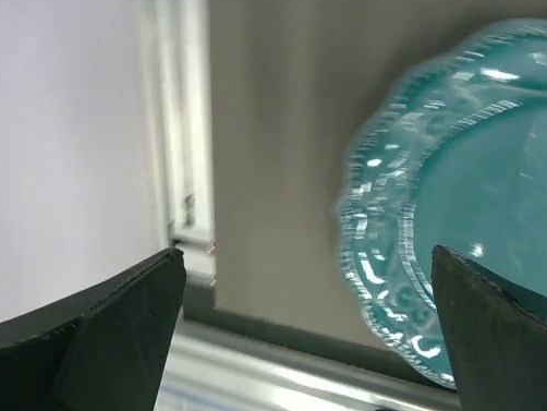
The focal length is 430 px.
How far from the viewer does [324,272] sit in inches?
10.88

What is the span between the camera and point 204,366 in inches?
13.78

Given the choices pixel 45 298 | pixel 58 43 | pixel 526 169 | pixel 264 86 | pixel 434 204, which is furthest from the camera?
pixel 45 298

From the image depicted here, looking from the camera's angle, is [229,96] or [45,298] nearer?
[229,96]

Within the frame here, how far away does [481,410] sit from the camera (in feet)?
0.338

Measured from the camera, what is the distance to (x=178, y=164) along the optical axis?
318 mm

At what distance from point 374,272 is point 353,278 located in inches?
0.48

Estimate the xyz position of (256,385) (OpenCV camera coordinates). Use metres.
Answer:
(-0.013, 0.141, 0.334)

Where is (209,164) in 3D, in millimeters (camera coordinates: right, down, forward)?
(-41, -27, 283)

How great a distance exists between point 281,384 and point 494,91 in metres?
0.251

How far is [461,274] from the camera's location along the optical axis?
0.116m

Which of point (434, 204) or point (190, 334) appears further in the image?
point (190, 334)

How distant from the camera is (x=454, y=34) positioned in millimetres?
198

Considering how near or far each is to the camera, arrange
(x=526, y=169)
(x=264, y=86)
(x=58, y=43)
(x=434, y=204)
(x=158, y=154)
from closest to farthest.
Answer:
(x=526, y=169)
(x=434, y=204)
(x=264, y=86)
(x=58, y=43)
(x=158, y=154)

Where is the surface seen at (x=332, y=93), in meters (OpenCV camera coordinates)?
(0.033, -0.062, 0.232)

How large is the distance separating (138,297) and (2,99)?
0.194 metres

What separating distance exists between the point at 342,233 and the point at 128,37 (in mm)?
215

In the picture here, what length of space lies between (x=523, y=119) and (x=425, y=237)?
7.7cm

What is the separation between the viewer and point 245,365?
332mm

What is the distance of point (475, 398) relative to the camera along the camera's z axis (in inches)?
4.18

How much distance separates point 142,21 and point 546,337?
1.023 ft

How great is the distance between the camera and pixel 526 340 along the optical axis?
80mm

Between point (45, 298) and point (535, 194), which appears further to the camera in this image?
point (45, 298)
